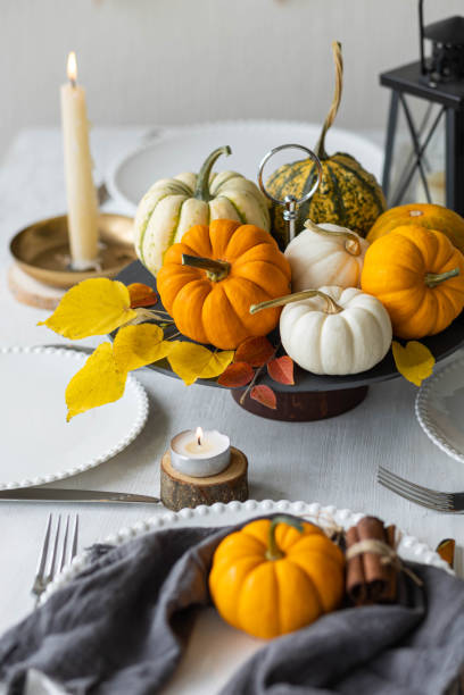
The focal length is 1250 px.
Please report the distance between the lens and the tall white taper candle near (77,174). Approximately 113.8 cm.
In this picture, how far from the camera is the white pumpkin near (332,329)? Around 83.7 cm.
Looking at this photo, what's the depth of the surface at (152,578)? Around 74.3 cm.
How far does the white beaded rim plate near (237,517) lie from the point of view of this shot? The depth is 79.7 cm.
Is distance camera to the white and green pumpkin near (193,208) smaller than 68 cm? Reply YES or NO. NO.
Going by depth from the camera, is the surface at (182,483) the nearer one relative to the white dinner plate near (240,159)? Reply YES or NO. YES.
